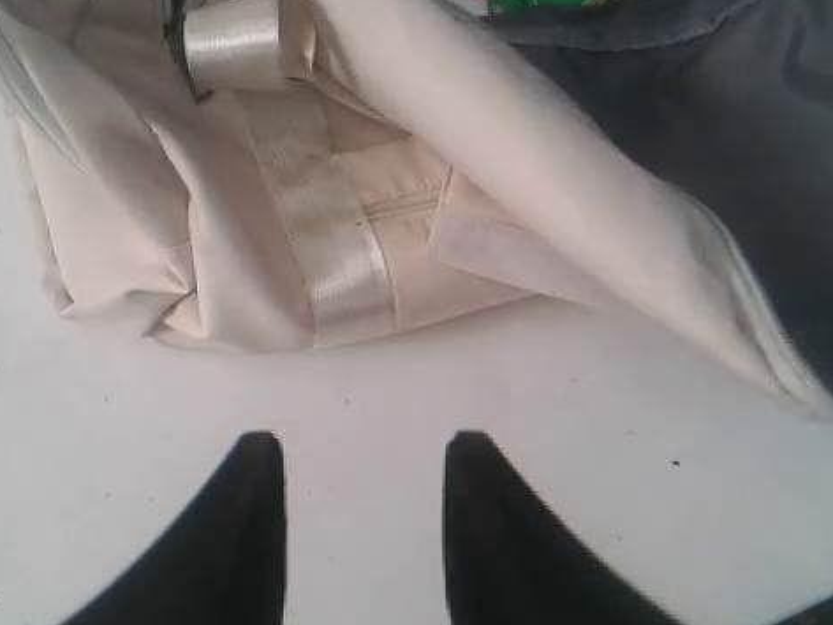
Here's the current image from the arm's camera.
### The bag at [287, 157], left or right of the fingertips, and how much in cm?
left 3

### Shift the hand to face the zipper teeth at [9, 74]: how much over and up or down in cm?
left 13, up 3

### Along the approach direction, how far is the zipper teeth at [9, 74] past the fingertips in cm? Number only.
22

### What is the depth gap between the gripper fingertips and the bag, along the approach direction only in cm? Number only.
28

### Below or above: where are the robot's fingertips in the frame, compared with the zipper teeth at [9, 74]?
below

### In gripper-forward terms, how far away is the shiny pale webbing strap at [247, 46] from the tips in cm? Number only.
25

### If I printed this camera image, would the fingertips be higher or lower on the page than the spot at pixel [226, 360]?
lower

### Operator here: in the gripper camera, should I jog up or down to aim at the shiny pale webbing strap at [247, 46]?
up

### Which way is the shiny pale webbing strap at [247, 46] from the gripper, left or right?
left

